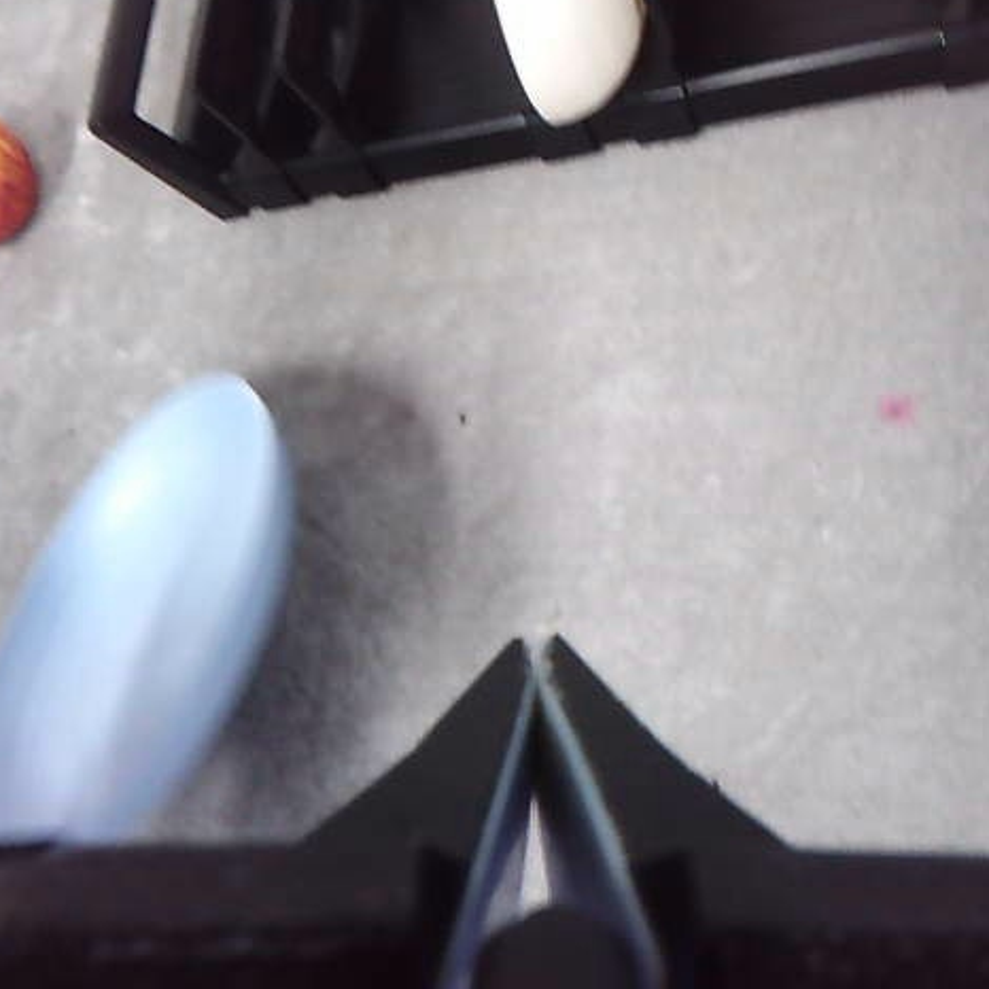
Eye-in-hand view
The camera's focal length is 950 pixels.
Relative to the jaws, the side-to-side position of the blue plate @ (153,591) is 148 millimeters left.
The approach depth from the fingertips to the blue plate is about 212 millimeters.
